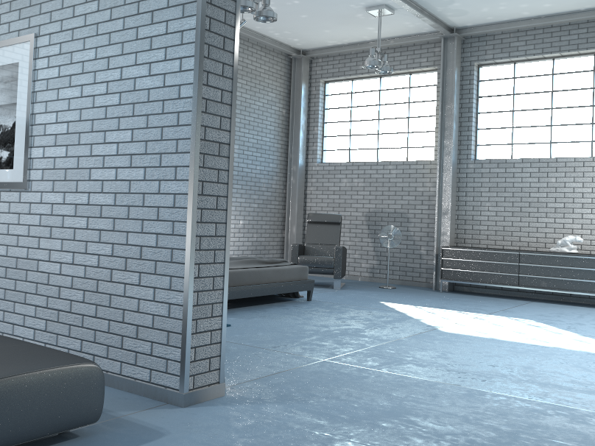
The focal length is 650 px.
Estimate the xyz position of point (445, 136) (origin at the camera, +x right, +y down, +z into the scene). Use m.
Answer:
(2.26, -1.33, 10.04)

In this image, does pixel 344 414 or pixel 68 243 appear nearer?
pixel 344 414

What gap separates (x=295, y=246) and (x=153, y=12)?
6250mm

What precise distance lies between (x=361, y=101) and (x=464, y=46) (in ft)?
6.58

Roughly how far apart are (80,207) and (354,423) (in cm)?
200

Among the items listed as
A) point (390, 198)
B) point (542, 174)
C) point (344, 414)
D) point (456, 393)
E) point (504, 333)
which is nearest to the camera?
point (344, 414)

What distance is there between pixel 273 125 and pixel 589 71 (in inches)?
197

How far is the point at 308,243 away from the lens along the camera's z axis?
1010cm

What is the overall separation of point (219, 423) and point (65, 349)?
1.31 meters

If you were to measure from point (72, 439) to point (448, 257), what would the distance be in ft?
24.9

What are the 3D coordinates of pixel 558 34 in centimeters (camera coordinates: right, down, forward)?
(371, -268, 933)

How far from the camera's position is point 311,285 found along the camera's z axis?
7.92 m

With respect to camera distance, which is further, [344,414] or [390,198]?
[390,198]

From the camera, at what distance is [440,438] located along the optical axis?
3.06m

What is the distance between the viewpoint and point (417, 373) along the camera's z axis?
4.35 meters

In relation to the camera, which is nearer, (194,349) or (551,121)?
(194,349)

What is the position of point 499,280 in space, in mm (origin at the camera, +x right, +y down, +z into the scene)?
(2817, 803, 9234)

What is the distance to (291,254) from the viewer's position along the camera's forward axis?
9559 millimetres

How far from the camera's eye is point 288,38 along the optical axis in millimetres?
10818

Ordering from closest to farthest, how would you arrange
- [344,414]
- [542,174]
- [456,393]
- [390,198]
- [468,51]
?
[344,414]
[456,393]
[542,174]
[468,51]
[390,198]

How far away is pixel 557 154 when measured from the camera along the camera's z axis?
9506mm

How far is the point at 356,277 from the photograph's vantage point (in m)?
11.1

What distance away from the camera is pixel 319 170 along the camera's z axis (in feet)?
38.0
